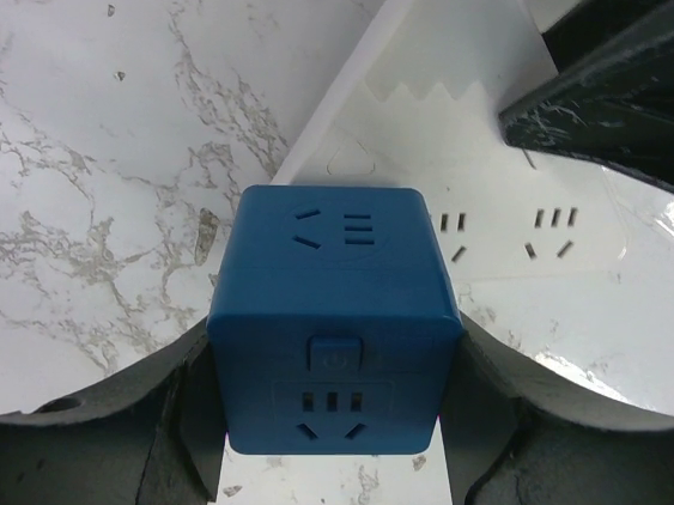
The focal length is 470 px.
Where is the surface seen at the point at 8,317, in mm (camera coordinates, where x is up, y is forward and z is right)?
(-30, 216, -151)

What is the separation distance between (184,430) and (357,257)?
5.6 cm

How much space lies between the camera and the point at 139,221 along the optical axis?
0.20 metres

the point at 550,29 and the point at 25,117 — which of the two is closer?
the point at 550,29

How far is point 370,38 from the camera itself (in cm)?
17.3

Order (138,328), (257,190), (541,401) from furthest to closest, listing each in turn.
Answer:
(138,328) > (257,190) > (541,401)

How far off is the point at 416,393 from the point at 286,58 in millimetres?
133

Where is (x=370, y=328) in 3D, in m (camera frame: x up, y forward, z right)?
(-0.017, 0.106, 0.008)

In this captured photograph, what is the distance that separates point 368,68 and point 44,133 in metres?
0.13

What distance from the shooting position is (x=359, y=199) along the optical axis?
0.463 feet

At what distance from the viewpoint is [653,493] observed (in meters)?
0.04

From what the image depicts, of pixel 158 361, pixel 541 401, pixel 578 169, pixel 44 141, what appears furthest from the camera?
pixel 44 141

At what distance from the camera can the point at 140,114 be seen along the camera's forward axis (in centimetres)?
18.6

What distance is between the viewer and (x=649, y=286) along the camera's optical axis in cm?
22.3

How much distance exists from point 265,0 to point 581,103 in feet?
0.39

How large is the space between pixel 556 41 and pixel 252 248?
11.7cm

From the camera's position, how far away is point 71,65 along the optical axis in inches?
7.06

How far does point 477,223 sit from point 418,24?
0.235 ft

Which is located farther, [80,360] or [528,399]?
[80,360]

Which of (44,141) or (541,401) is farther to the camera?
(44,141)

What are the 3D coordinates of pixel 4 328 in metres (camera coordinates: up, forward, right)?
(-0.035, 0.218, -0.155)

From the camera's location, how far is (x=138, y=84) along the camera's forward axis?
0.18 meters

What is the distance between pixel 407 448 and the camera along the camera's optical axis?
0.445ft
